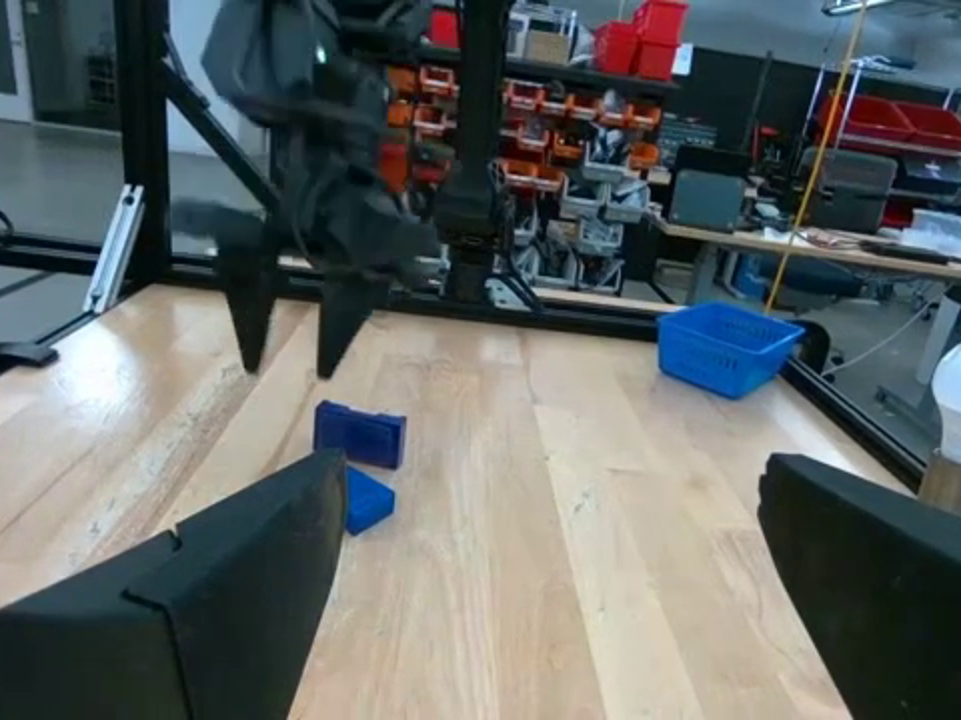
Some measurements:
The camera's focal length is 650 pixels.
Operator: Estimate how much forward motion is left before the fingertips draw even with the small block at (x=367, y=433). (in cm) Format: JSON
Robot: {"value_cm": 29.7}
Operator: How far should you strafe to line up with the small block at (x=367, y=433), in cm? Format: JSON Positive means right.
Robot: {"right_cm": -9.2}
